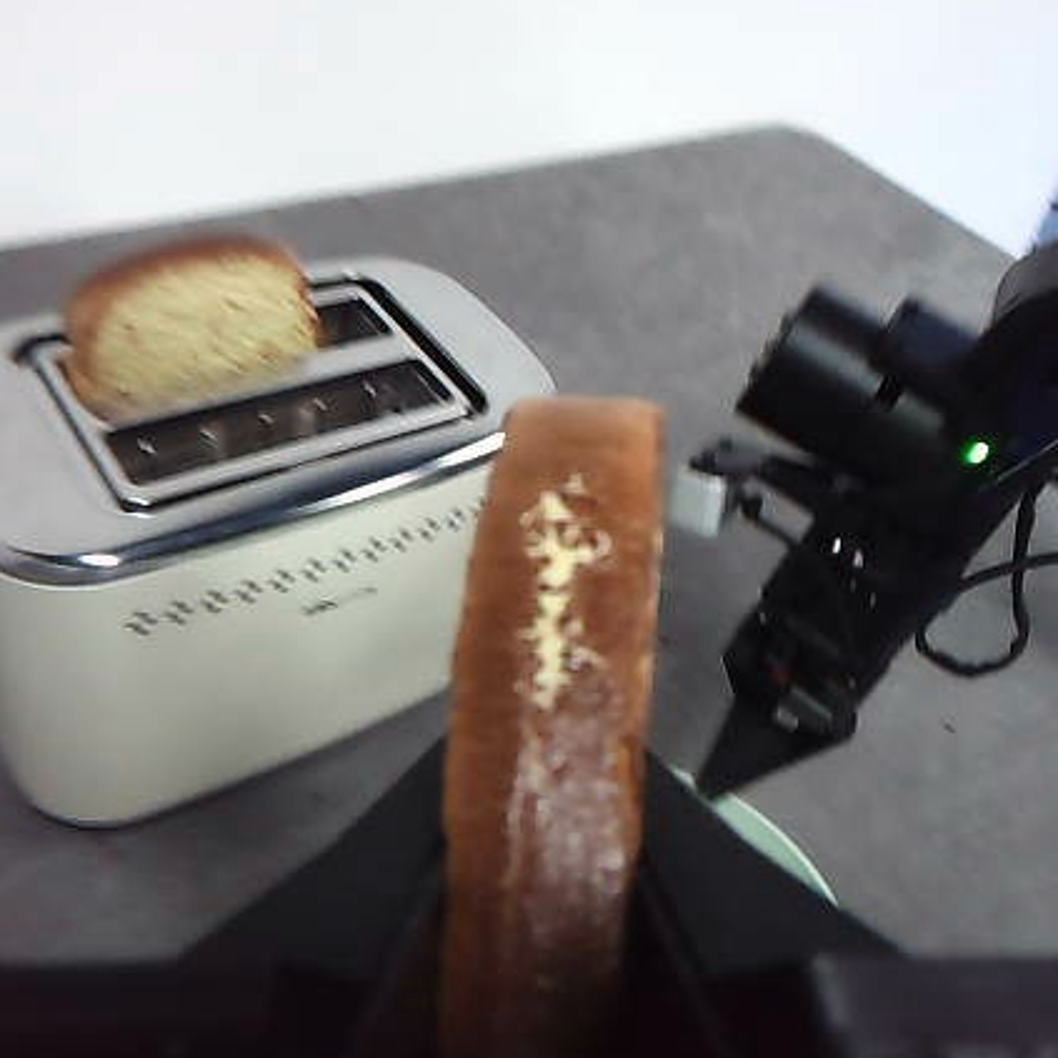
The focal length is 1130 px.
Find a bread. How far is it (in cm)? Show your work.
Pixel: (556, 739)
Endpoints: (445, 748), (645, 764)
Size in the image = sqrt((645 - 445)**2 + (764 - 748)**2) = 201 px
Real size ~ 1.6 cm
Depth = focal length * real size / size in the image = 1130 * 1.6 / 201 = 9.0 cm
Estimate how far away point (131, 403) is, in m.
0.45
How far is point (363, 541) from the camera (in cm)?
45.1
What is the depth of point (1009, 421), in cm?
40.9
